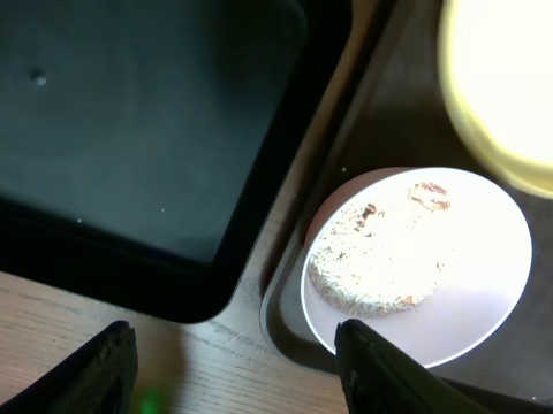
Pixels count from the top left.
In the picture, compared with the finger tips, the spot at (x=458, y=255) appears higher.
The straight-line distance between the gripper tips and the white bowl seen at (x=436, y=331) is 167mm.
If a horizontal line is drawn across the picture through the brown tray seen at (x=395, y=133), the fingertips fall below it.
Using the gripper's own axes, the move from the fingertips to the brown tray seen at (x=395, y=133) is 94mm to the right, 16mm up and 141mm forward.
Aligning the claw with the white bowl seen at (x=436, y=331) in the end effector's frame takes 116mm to the right and 83mm down.
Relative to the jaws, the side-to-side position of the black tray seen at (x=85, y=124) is 81mm to the left.
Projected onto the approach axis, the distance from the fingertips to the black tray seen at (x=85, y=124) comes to 135mm.
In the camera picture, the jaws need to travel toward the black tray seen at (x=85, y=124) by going up.
